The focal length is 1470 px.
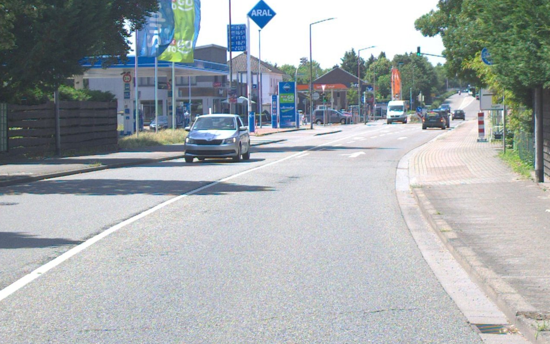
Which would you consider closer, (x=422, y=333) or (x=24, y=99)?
(x=422, y=333)

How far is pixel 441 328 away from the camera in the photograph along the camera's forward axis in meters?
10.3

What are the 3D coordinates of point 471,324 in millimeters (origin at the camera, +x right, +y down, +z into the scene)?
(1410, 1081, 10595)

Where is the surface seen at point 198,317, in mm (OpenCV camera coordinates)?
(-549, 1041, 10674)

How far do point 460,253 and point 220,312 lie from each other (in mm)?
5504

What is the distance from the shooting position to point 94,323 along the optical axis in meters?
10.3

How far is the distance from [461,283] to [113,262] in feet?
11.3

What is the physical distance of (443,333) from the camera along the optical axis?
10.0 m

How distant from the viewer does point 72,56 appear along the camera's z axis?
43098 mm

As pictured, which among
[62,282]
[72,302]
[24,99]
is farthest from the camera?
[24,99]

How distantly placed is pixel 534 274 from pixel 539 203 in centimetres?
966

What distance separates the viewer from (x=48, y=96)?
47.5m

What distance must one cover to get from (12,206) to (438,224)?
6.69m

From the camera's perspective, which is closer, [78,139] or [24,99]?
[24,99]

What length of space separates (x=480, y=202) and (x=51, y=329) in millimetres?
14076

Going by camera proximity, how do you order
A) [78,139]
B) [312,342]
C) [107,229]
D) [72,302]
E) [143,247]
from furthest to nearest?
[78,139] > [107,229] > [143,247] > [72,302] > [312,342]

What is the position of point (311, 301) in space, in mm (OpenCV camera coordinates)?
(288, 1013, 11613)

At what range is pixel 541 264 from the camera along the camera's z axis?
1377cm

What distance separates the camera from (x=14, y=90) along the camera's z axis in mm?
43361

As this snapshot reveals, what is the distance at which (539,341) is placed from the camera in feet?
32.2

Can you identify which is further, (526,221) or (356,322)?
(526,221)

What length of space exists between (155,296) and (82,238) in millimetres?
5331

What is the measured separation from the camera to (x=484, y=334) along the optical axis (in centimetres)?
1009
